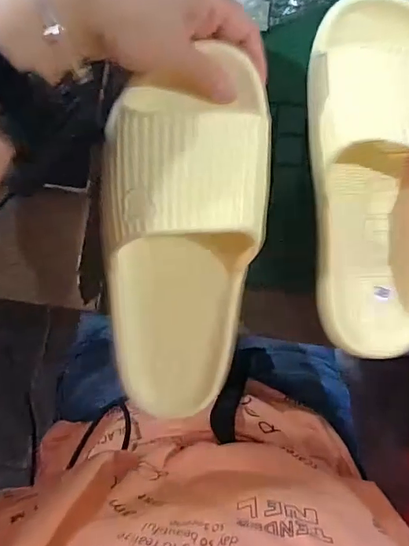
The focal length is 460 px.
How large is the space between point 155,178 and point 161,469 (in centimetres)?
20.8

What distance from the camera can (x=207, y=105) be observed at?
11.12 inches

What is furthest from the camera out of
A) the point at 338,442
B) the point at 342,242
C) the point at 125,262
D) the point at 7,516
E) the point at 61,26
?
the point at 338,442

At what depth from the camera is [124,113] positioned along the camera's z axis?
287 millimetres

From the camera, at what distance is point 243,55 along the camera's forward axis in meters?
0.292

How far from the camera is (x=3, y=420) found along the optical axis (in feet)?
1.720

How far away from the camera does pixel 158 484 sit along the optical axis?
1.025ft

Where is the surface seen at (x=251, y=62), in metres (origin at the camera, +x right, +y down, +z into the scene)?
(0.030, -0.131, 0.296)

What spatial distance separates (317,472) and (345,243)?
0.571 feet

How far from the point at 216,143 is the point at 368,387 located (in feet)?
2.119

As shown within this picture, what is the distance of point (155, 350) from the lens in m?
0.325

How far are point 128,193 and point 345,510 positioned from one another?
0.249 m

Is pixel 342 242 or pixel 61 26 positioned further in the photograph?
pixel 342 242

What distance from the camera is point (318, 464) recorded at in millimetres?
356

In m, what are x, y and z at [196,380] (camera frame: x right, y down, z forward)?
(-0.006, 0.077, 0.329)

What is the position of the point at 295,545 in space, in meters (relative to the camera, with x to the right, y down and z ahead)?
(0.052, 0.154, 0.253)

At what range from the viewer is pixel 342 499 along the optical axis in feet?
1.023

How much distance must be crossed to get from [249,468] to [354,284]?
15.9 cm

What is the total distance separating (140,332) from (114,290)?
0.035 m

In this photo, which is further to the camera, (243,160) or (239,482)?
(239,482)

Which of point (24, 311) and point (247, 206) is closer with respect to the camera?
point (247, 206)

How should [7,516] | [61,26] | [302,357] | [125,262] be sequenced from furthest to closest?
[302,357], [125,262], [7,516], [61,26]

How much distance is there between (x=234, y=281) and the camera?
31.5 cm
